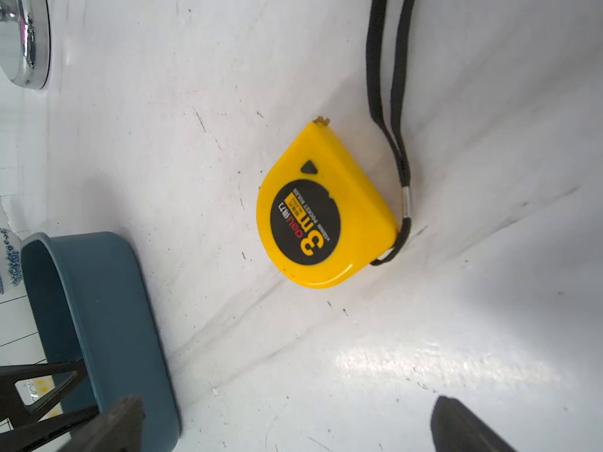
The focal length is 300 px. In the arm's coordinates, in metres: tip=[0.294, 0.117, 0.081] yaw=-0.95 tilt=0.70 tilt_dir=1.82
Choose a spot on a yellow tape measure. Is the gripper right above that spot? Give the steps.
Yellow tape measure: pixel (316, 214)
Going straight down, the gripper lands at: (377, 326)
Gap right in the image ≈ -0.019 m
Gap up in the image ≈ 0.053 m
Image right, in the arm's axes = (cos(yaw), sin(yaw)) = (cos(-0.95), sin(-0.95)) = (0.582, -0.813)
Image up, in the arm's axes = (-sin(yaw), cos(yaw)) = (0.813, 0.582)
Move = gap right × image right + gap up × image up = -0.019 × (0.582, -0.813) + 0.053 × (0.813, 0.582) = (0.032, 0.046) m
New position = tip + move = (0.294, 0.117) + (0.032, 0.046) = (0.326, 0.163) m
Length of the move = √(0.032² + 0.046²) = 0.056 m
Lined up (within 0.02 m)? 0.056 ≥ 0.02, so no
